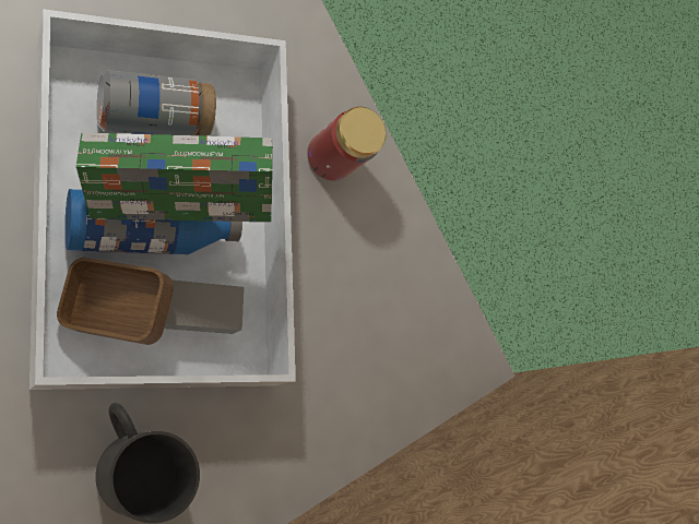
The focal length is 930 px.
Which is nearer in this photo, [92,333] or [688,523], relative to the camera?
[688,523]

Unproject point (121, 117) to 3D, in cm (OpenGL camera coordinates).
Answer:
(-23.9, 15.2, -97.3)

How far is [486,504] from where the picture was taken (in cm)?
75.9

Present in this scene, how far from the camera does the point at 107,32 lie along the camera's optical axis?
3.238ft

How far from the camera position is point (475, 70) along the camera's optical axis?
2.237m

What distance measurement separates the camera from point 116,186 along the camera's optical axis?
0.888 metres

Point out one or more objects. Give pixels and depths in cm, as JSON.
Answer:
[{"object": "tray", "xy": [115, 300], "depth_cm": 95.6}, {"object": "jar", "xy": [154, 105], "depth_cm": 98.0}, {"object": "box", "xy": [176, 177], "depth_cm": 87.9}, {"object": "mug", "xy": [146, 472], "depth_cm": 96.8}]

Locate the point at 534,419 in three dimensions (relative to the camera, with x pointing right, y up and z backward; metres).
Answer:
(0.185, -0.157, -0.932)

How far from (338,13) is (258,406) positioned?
1.310 meters

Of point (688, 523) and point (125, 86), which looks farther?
point (125, 86)

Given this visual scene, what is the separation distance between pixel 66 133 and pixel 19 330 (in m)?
0.217

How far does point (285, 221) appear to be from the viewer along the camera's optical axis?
1.004m

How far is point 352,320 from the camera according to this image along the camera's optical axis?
1094 mm

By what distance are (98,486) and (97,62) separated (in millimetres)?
458

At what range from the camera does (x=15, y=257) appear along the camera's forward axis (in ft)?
3.152

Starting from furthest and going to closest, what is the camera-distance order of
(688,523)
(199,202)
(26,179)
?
(26,179) → (199,202) → (688,523)

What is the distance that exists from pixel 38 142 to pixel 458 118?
1.393m

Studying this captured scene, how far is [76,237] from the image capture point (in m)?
0.933
